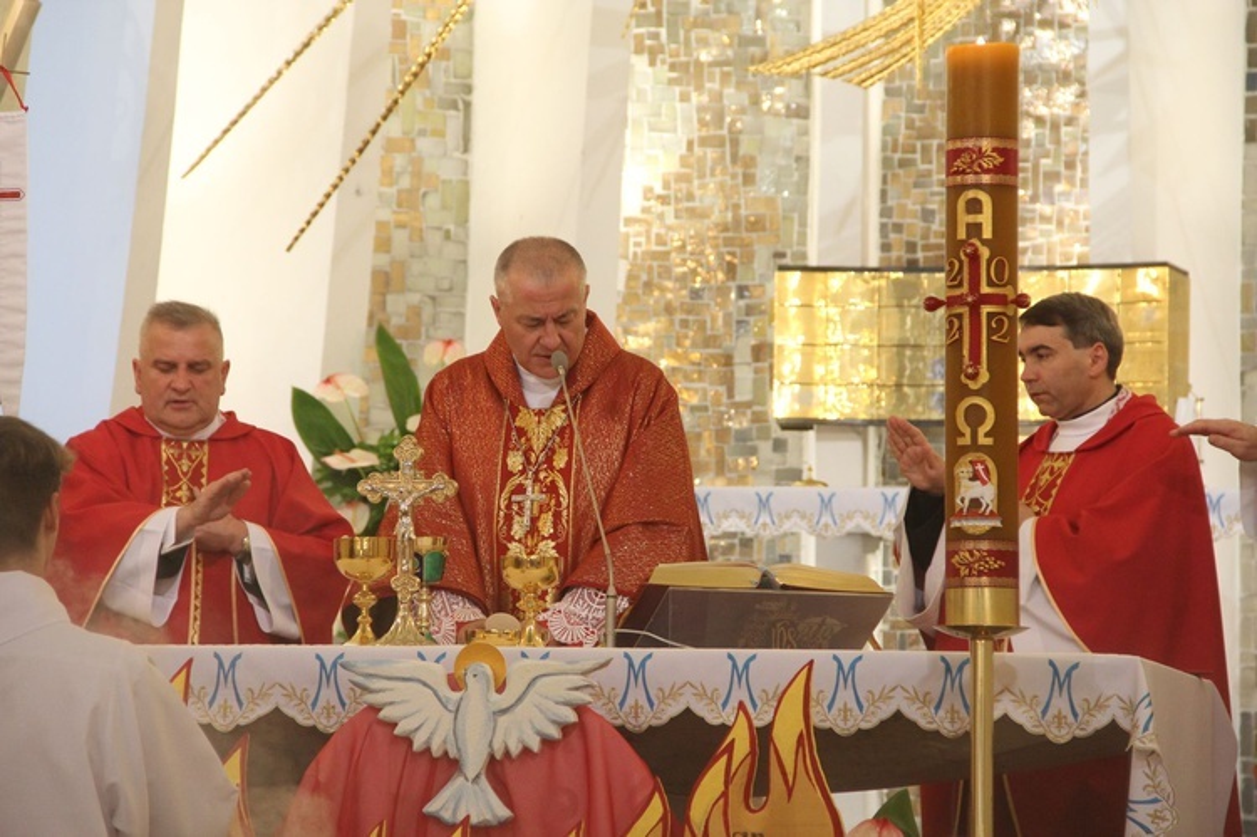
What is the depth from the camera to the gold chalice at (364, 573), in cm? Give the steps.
Edge pixels: (363, 535), (363, 645)
Physical size parallel to the image plane ≈ 23.1 cm
Apparent size = 645 − 535 = 110 px
Focal length ≈ 4000 px
Distance from the camera = focal length × physical size / apparent size = 4000 × 23.1 / 110 = 840.0 cm
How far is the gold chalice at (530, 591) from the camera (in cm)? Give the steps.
Edge pixels: (537, 552), (537, 647)
Physical size parallel to the image plane ≈ 19.9 cm
Apparent size = 647 − 552 = 95 px
Distance from the camera = focal length × physical size / apparent size = 4000 × 19.9 / 95 = 837.9 cm
